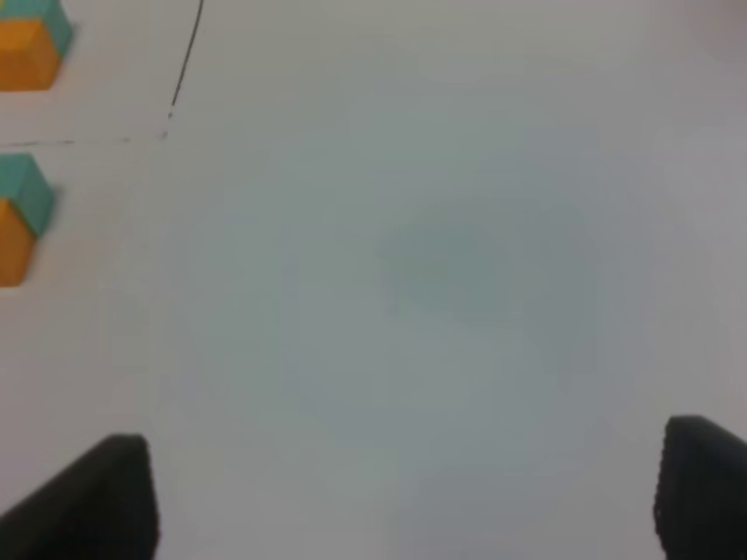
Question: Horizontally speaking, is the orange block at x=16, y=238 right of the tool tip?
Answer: No.

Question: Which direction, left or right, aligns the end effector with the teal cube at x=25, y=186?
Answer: It's left for the teal cube at x=25, y=186.

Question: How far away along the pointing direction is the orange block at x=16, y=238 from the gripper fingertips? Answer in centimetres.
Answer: The orange block at x=16, y=238 is 28.7 cm ahead.

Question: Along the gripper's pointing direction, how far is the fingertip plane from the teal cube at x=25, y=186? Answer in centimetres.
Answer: About 30.8 cm.

